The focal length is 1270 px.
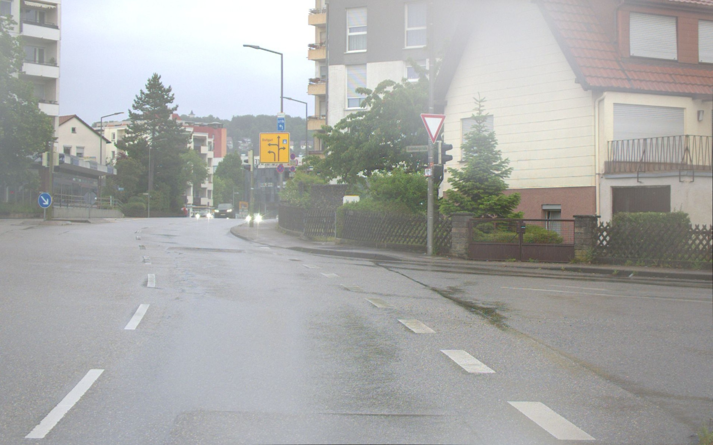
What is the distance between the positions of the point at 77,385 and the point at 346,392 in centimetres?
209

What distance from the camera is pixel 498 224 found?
31.6m

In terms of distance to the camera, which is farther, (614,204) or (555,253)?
(614,204)

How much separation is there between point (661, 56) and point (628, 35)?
46.4 inches

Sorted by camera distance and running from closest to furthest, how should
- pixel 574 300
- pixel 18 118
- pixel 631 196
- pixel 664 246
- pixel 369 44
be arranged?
pixel 574 300
pixel 664 246
pixel 631 196
pixel 369 44
pixel 18 118

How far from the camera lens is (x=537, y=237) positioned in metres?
31.6

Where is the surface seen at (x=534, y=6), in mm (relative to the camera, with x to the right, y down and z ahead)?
(5021, -5844, 35309)

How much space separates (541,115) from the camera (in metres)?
35.1

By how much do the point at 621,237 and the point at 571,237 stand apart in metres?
1.46

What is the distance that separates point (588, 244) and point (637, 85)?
5.94 meters

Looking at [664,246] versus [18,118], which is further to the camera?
[18,118]

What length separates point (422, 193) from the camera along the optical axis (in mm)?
36238

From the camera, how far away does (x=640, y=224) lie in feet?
93.5

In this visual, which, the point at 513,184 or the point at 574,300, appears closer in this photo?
the point at 574,300

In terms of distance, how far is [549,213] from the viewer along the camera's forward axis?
34666 mm

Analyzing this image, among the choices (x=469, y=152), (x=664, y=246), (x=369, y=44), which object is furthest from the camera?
(x=369, y=44)

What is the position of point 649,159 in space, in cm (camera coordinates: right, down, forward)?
(766, -151, 3303)

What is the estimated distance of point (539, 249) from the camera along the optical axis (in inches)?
1177

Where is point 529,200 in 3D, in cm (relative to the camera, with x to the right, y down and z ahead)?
(440, -44, 3194)

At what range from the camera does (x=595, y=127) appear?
1298 inches

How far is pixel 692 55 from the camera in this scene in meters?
34.6

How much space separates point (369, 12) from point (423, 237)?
111 feet

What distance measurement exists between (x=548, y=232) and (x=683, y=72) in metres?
6.23
